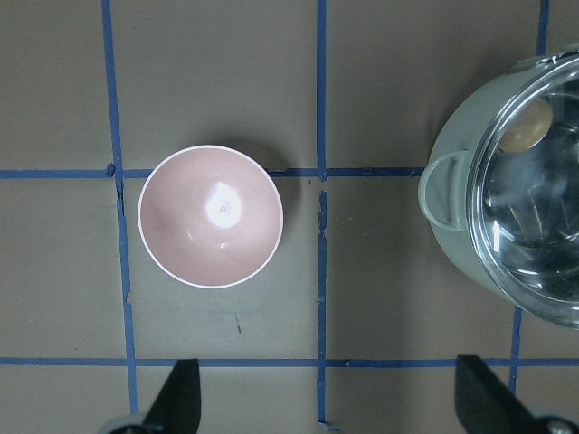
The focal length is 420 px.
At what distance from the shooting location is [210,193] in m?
0.487

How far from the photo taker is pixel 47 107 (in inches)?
18.94

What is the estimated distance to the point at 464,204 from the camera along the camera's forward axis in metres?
0.370

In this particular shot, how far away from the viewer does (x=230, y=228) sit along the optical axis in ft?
1.616

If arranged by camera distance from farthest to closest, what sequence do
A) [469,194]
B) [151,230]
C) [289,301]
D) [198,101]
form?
1. [289,301]
2. [198,101]
3. [151,230]
4. [469,194]

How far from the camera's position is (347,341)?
51.8 cm

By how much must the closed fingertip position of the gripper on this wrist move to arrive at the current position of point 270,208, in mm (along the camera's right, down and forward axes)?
(-37, -67, 302)

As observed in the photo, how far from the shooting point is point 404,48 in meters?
0.466

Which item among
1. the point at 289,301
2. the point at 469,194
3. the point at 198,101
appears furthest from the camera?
the point at 289,301

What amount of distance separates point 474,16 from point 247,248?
1.183ft

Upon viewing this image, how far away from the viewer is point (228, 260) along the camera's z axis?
479mm

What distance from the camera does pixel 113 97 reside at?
0.478 meters

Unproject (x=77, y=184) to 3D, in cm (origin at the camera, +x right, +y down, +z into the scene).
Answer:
(-25.6, -3.7, 49.5)

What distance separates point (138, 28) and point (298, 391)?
47.3 cm

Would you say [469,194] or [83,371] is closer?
[469,194]

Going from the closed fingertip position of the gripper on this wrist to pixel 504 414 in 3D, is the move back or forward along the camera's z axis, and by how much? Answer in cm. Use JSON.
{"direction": "back", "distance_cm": 4.9}

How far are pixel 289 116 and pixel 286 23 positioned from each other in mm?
101

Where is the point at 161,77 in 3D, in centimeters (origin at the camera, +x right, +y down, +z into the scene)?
(-15.0, -15.7, 47.4)

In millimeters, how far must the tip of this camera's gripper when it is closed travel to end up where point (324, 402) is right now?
412

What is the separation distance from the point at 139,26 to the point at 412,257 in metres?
0.409

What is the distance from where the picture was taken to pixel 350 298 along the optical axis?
510mm

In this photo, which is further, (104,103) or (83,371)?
(83,371)

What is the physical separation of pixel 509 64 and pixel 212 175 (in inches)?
14.05

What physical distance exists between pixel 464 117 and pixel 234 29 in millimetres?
264

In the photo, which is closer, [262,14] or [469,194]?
[469,194]

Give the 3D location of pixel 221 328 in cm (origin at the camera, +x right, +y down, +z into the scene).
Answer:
(-9.0, 14.0, 51.9)

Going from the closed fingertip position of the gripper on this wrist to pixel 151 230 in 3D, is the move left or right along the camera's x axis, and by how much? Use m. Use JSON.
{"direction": "left", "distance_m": 0.163}
